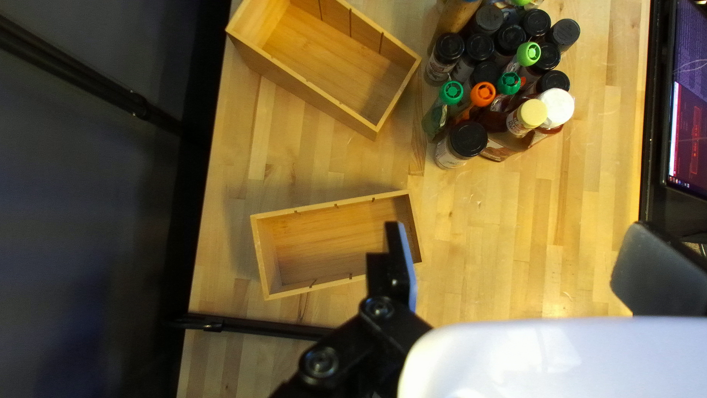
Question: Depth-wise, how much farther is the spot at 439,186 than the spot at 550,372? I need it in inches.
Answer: About 24.2 in

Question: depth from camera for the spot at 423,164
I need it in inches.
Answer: About 27.1 in

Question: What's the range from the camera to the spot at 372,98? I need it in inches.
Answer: About 27.1 in

